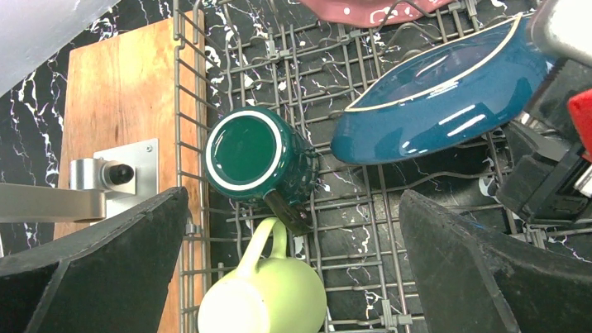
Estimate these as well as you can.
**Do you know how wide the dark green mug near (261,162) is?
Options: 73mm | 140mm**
73mm

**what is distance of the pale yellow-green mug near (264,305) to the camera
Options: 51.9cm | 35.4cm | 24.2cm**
24.2cm

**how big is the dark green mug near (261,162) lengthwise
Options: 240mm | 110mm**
110mm

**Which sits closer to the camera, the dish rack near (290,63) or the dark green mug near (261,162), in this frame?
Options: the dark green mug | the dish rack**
the dark green mug

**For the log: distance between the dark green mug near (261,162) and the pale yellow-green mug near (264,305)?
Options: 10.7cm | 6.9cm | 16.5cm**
10.7cm

